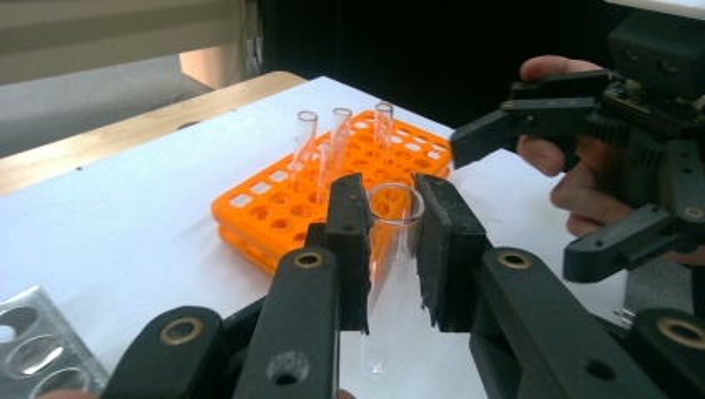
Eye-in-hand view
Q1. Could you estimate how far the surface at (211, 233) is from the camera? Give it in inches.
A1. 12.6 in.

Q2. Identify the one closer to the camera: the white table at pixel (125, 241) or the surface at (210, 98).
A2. The white table at pixel (125, 241).

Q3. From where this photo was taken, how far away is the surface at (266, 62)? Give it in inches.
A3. 56.6 in.

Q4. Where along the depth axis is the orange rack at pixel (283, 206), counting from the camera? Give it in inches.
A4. 11.3 in.

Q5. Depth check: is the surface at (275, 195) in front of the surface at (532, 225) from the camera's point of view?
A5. Yes.

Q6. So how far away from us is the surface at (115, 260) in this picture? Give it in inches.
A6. 11.3 in.

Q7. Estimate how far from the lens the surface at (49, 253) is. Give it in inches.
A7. 11.2 in.

